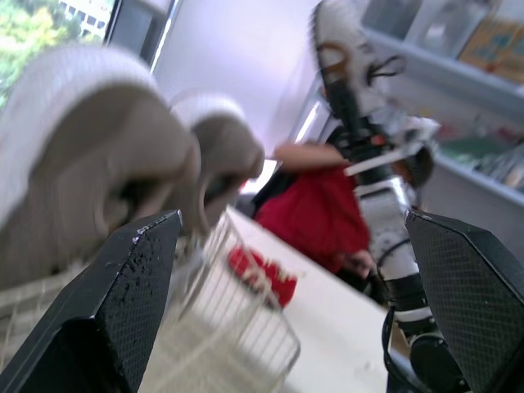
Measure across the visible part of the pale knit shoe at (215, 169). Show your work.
Real size ≈ 12.3 cm
Endpoints: (213, 225), (219, 93)
Size in pixels = √((219 − 213)² + (225 − 93)²) = 132 px
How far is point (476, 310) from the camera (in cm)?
6.9
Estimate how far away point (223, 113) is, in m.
0.291
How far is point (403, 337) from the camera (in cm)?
37.9
